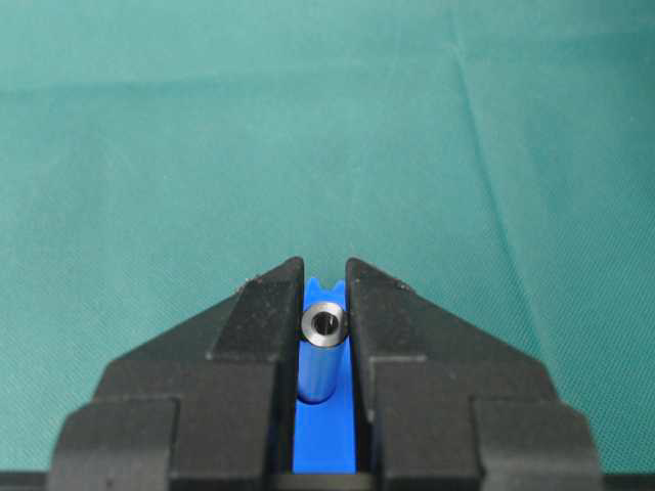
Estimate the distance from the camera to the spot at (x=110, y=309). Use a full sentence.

The photo places the spot at (x=110, y=309) at a depth of 0.253 m.

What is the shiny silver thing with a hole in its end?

It is a metal cylinder, like a short shaft or pin, with a hole in its end.

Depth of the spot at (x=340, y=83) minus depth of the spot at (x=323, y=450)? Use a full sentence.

The extra depth of the spot at (x=340, y=83) over the spot at (x=323, y=450) is 0.115 m.

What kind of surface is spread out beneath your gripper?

It is a green cloth with visible creases.

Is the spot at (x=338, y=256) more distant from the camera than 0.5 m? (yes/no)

no

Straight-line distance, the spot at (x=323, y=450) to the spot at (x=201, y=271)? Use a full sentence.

The spot at (x=323, y=450) and the spot at (x=201, y=271) sit about 0.100 m from each other.

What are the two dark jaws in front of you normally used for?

Gripping and holding objects.

